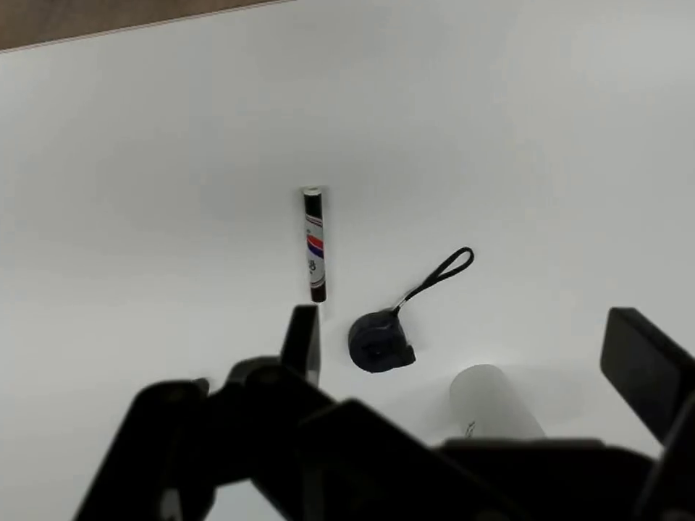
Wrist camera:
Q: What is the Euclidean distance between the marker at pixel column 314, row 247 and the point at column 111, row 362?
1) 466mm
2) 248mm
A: 2) 248mm
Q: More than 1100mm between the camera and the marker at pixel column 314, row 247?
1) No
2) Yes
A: 1) No
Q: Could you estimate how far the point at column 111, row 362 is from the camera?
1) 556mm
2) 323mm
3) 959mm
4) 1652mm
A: 1) 556mm
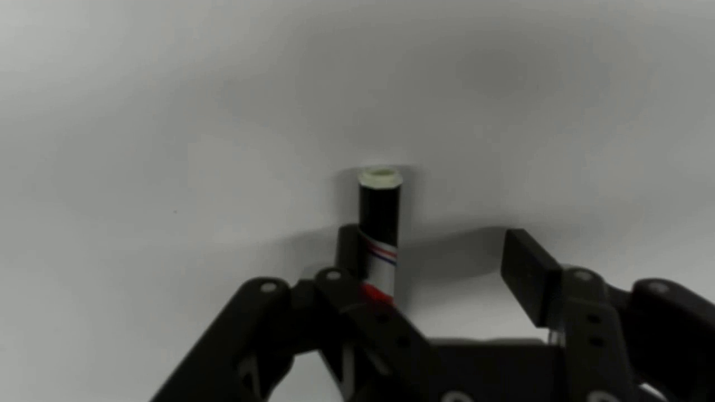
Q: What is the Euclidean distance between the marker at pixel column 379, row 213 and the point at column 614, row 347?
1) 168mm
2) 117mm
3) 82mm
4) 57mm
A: 3) 82mm
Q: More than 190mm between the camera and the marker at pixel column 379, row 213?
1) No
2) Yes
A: 1) No
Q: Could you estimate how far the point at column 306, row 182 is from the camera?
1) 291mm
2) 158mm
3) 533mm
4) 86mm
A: 2) 158mm
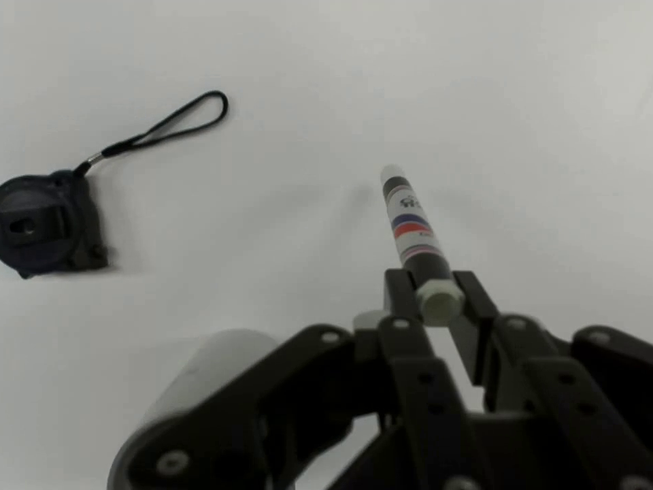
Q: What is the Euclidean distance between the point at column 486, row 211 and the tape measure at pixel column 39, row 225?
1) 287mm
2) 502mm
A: 1) 287mm
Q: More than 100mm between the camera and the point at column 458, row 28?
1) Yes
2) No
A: 1) Yes
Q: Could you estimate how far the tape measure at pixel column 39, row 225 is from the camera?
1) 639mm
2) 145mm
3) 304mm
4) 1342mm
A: 3) 304mm
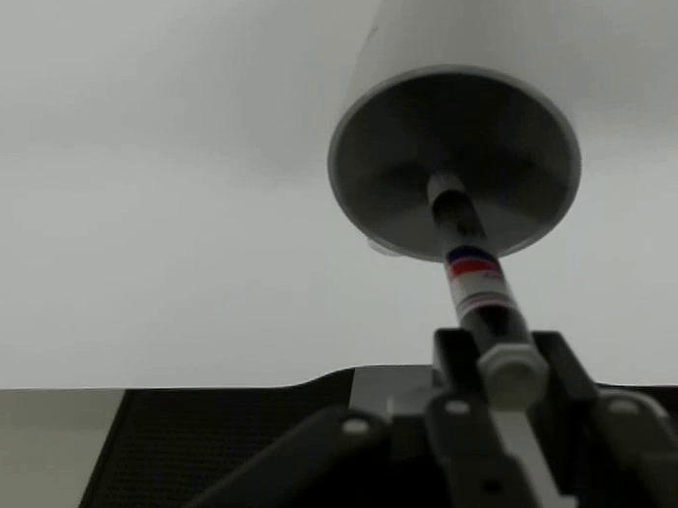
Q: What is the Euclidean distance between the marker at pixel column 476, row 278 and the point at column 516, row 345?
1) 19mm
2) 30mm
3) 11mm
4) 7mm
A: 2) 30mm
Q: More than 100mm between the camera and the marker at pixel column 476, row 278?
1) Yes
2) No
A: 1) Yes
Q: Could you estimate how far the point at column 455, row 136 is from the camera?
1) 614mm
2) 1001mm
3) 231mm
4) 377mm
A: 3) 231mm
